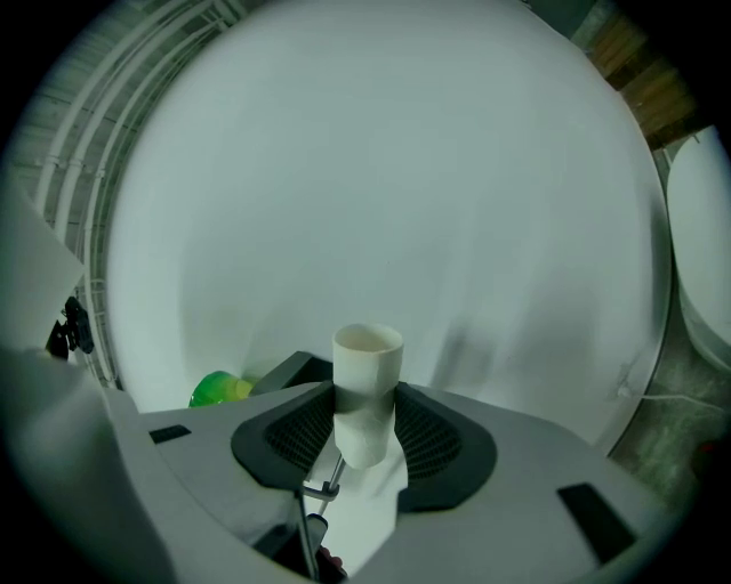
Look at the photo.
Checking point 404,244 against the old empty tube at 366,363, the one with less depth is the old empty tube at 366,363.
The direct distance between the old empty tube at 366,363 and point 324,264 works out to 0.124m.
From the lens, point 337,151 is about 0.165m away.
